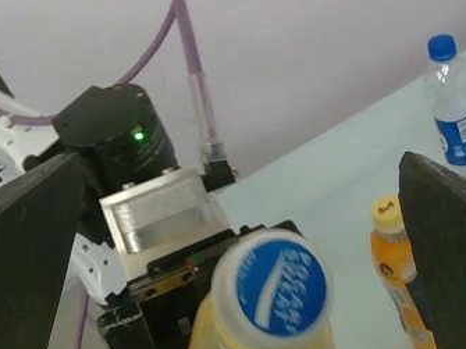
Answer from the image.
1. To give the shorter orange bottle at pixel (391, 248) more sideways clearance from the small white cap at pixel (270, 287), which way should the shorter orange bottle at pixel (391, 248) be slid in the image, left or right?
right
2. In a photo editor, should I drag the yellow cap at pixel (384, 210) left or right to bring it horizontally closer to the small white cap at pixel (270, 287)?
left
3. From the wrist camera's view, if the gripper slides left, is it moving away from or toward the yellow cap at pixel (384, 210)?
away from
